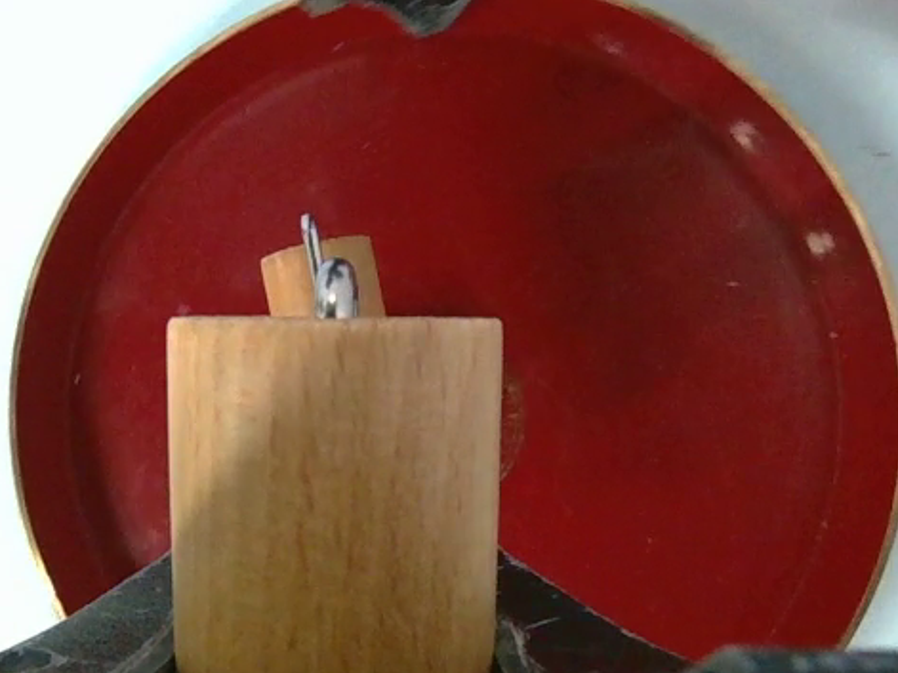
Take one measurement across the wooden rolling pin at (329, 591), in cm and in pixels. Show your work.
Real size ~ 3.2 cm
Edges: (174, 591), (492, 591)
Size in pixels = 492 - 174 = 318 px
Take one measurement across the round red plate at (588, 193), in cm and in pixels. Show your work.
Real size ~ 29.1 cm
Edges: (36, 274), (897, 337)
Size in pixels = sqrt((897 - 36)**2 + (337 - 274)**2) = 863 px
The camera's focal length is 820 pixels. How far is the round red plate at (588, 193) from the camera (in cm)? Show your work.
Distance = focal length * real size / size in pixels = 820 * 29.1 / 863 = 27.7 cm
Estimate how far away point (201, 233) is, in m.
0.313
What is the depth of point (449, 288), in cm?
29.8
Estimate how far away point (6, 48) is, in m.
0.328
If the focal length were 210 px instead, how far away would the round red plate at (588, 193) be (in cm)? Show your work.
Distance = focal length * real size / size in pixels = 210 * 29.1 / 863 = 7.1 cm
